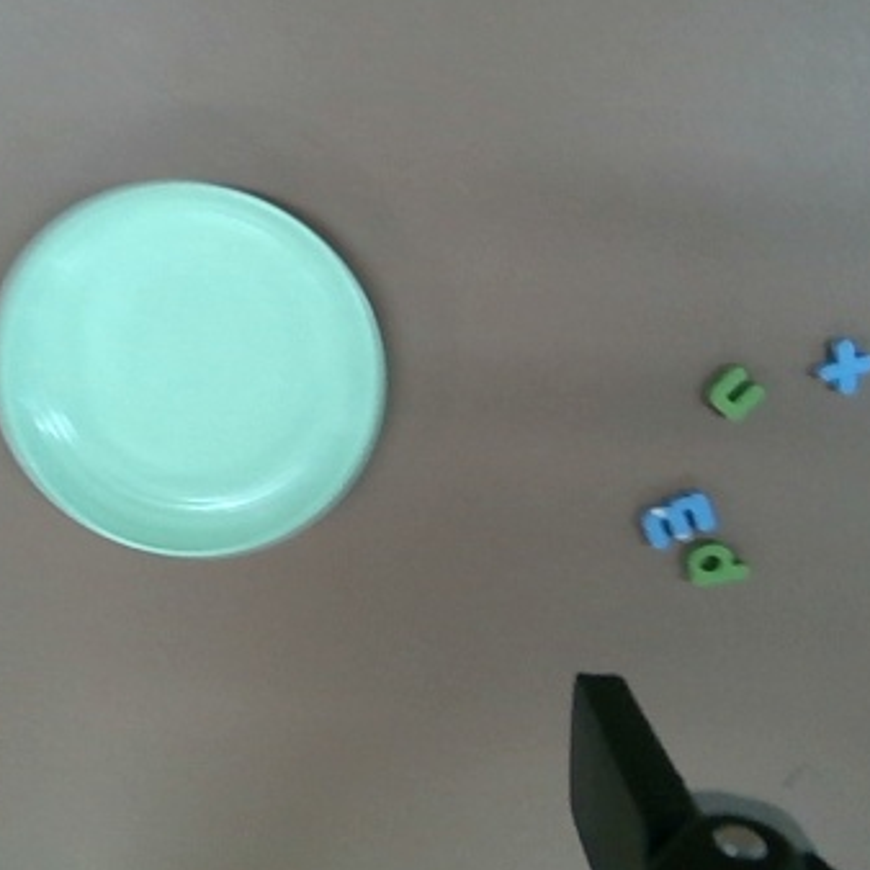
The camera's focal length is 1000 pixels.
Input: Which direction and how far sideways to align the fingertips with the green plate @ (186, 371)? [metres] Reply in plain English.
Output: Compared with the fingertips, the green plate sits off to the side by 0.073 metres to the left.
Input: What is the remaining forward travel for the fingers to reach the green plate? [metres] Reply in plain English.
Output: In the pointing direction, the distance still to close between the jaws and the green plate is 0.374 metres.
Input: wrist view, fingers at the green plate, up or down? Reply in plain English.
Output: In image space, the end effector points at the green plate after moving up.
